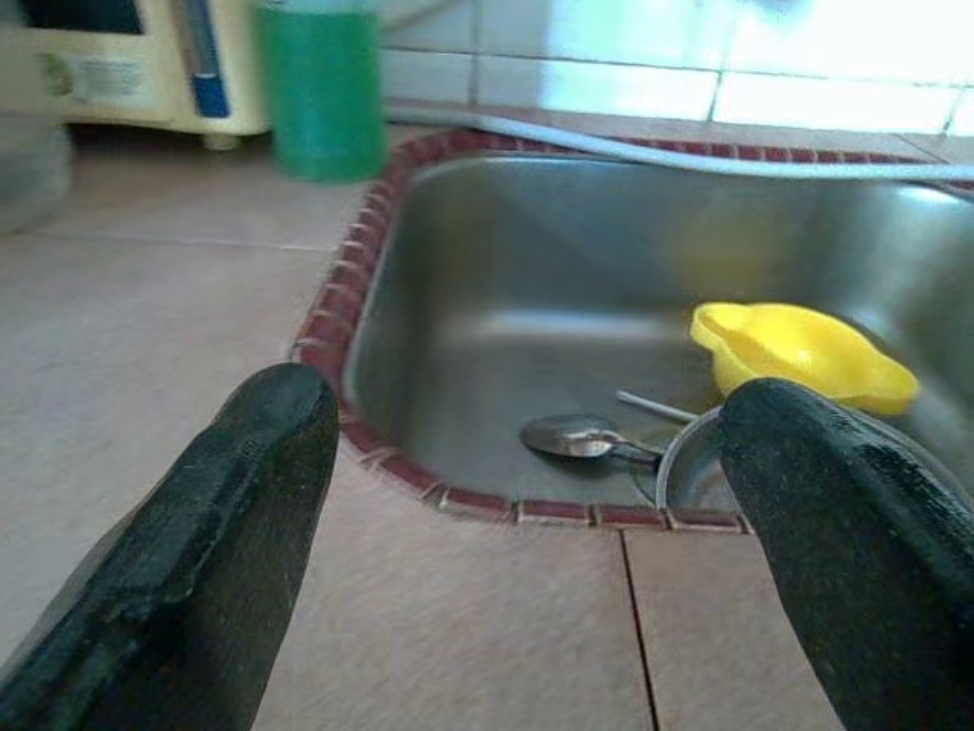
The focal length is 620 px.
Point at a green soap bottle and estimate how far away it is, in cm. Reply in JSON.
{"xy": [320, 44], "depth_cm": 28.8}
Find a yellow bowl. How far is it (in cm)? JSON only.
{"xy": [796, 343], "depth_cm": 43.0}
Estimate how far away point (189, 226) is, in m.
0.278
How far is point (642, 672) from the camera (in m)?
0.127
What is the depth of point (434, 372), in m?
0.421
